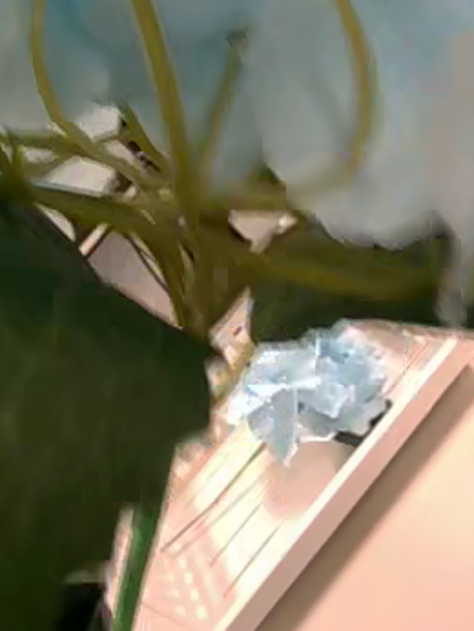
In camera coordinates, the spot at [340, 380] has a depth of 21.4 inches.
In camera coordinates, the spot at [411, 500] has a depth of 22.0 inches.
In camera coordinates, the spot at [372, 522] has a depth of 22.6 inches.
